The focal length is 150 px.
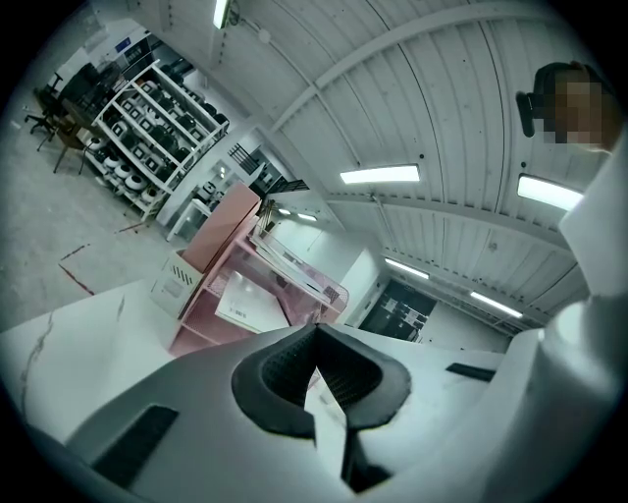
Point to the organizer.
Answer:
[211,296]

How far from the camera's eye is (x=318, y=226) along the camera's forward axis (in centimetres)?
483.9

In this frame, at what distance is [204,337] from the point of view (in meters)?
0.180

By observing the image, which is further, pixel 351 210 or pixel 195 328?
pixel 351 210

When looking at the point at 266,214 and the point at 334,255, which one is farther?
the point at 266,214

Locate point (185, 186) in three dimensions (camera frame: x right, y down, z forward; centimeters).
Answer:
(-220.6, -110.2, 193.9)

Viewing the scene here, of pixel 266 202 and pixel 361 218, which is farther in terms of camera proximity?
pixel 266 202

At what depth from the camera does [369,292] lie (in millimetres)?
3887

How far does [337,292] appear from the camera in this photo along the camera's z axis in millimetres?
332

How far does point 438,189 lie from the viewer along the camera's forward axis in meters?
1.588

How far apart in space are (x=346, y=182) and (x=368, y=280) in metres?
2.605

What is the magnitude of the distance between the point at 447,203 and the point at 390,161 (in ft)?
3.337

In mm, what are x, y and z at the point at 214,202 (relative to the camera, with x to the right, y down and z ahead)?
(-2842, -1349, 3615)

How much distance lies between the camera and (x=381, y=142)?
64.11 inches

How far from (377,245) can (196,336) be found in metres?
3.924

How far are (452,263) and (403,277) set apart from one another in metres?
1.593

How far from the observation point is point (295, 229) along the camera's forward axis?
16.499ft

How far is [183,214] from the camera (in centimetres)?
174.1
